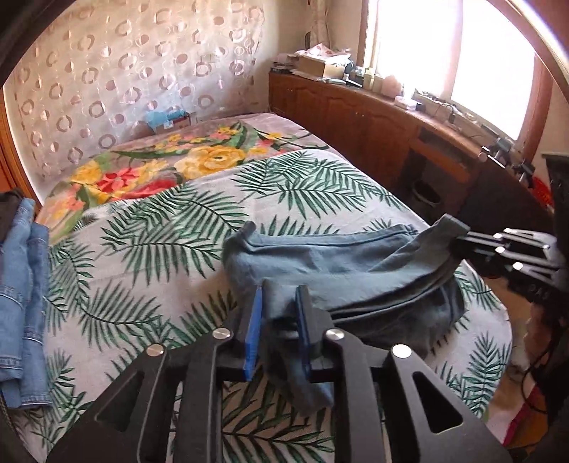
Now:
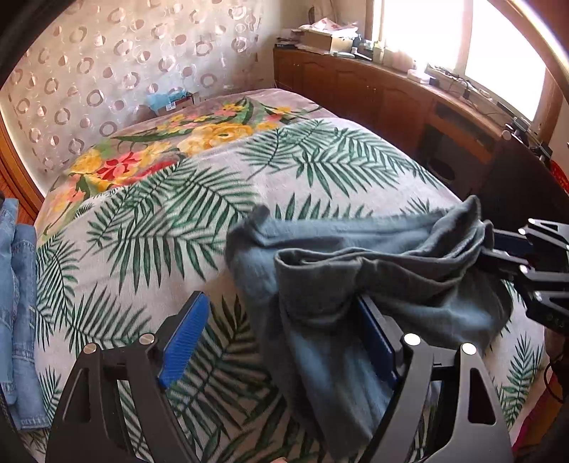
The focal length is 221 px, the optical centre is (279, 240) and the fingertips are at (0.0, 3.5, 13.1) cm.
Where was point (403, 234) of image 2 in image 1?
[362, 246]
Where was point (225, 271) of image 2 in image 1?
[222, 271]
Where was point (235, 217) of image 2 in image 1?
[229, 232]
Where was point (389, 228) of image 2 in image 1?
[351, 241]
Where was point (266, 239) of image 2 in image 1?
[253, 247]
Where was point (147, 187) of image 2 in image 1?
[155, 203]
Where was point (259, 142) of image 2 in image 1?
[250, 171]
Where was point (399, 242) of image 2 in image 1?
[357, 252]
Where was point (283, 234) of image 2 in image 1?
[265, 244]
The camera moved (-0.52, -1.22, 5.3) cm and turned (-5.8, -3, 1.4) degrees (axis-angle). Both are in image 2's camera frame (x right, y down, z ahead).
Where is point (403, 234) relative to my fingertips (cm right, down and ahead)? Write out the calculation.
Same point in image 1: (362, 246)
Lens distortion: too large to triangulate
Depth ≈ 15.8 cm
Right of the camera ≈ 10.1 cm
Down from the camera ≈ -0.4 cm
From the fingertips = (right, down, depth) - fingertips = (10.1, -0.4, 15.8) - (0.0, 3.5, 13.1) = (10.1, -3.9, 2.7) cm
Between the fingers? no
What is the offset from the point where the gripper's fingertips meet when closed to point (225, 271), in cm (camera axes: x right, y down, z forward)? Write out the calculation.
Same point in image 1: (222, 271)
Lens distortion: too large to triangulate
Depth ≈ 15.8 cm
Right of the camera = (x - centre x) × depth / focal length = (225 - 279) × 15.8 / 221 = -3.9 cm
Down from the camera = (y - centre y) × depth / focal length = (271 - 240) × 15.8 / 221 = 2.2 cm
From the fingertips = (right, down, depth) - fingertips = (-3.9, 2.2, 15.8) - (0.0, 3.5, 13.1) = (-3.9, -1.3, 2.7) cm
Between the fingers? no
